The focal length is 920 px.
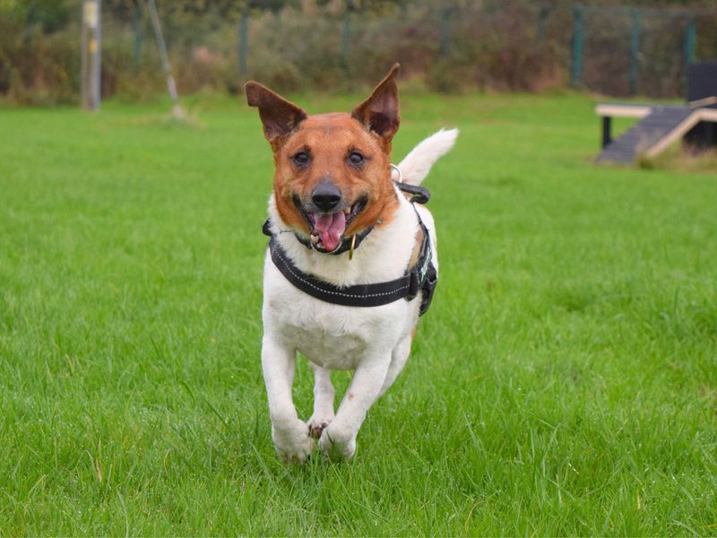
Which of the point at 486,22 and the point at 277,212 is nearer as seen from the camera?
the point at 277,212

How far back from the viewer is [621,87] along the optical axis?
3466 cm

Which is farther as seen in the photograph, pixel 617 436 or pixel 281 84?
pixel 281 84

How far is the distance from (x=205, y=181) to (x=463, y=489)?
9049 mm

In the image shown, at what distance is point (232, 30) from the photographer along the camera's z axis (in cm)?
3409

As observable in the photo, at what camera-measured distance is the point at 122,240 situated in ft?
24.6

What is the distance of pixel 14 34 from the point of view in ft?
94.3

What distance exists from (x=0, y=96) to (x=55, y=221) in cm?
2208

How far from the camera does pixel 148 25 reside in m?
33.0

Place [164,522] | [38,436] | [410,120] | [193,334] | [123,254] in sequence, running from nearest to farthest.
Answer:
[164,522]
[38,436]
[193,334]
[123,254]
[410,120]

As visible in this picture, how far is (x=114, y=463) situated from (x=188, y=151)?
12986 mm

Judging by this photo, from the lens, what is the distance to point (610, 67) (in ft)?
113

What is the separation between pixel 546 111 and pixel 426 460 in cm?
2705

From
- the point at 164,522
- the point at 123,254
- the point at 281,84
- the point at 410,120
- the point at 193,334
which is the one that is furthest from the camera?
the point at 281,84

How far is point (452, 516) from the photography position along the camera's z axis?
303 centimetres

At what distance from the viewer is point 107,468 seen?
3.25 metres

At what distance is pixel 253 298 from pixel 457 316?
1.28m

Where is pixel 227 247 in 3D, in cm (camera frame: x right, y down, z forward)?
(-106, -17, 744)

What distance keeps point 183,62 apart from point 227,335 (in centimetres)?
2805

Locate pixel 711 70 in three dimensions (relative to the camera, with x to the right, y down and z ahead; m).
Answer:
(6.96, -3.92, 18.14)

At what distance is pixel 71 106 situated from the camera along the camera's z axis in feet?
92.5

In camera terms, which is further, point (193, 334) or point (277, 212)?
point (193, 334)

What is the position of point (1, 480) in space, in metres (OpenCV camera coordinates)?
(-1.23, 0.73, 3.18)
